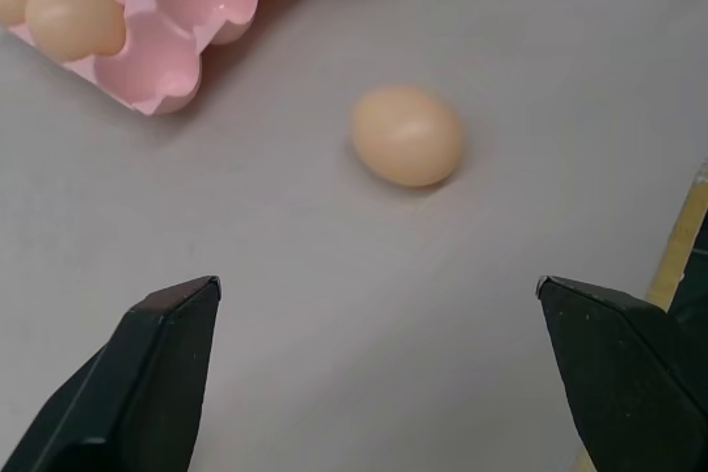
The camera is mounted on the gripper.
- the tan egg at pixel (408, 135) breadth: 2 inches
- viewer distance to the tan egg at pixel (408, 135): 8 inches
